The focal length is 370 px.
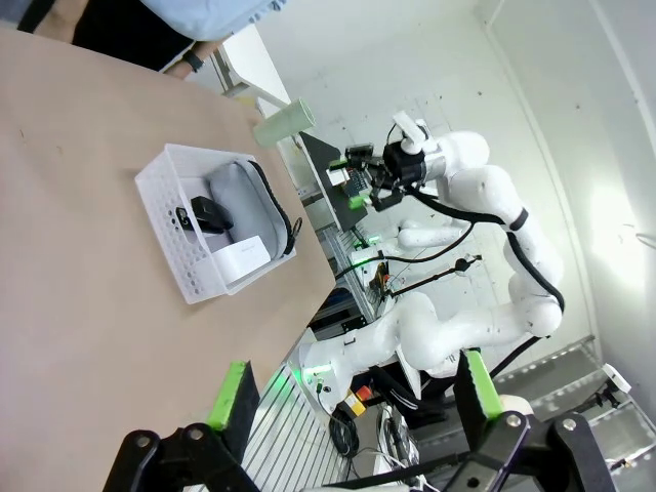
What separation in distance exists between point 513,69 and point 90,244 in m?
3.66

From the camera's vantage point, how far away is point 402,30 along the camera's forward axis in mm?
3023

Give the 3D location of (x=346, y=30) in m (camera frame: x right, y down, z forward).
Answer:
(0.165, -1.912, 2.822)

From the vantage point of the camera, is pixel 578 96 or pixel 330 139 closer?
pixel 578 96

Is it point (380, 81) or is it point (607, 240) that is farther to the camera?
point (380, 81)

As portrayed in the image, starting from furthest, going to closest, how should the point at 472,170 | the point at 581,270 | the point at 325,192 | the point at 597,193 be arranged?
the point at 581,270 → the point at 597,193 → the point at 325,192 → the point at 472,170

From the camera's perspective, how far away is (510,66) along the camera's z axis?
2897 mm

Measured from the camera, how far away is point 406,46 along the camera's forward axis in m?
3.10

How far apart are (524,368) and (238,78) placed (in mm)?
3642

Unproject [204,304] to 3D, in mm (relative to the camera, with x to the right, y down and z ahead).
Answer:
(-178, 77, 513)

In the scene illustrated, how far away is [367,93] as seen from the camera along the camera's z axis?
326.7 cm

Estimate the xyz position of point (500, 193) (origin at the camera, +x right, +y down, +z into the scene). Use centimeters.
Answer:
(33.8, -11.4, 66.8)

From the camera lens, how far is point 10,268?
0.811 ft

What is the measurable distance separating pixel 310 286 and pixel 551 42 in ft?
8.92

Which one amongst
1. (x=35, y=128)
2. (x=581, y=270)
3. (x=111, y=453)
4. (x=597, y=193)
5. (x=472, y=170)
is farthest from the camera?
(x=581, y=270)

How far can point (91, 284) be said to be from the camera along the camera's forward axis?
33.8 cm

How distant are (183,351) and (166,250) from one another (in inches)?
5.38

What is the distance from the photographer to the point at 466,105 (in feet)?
10.12

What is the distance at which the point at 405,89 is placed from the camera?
10.445ft

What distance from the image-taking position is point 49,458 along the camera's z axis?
210 mm

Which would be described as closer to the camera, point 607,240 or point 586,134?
point 586,134

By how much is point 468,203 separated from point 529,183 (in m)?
2.88

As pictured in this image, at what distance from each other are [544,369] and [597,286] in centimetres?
96.6
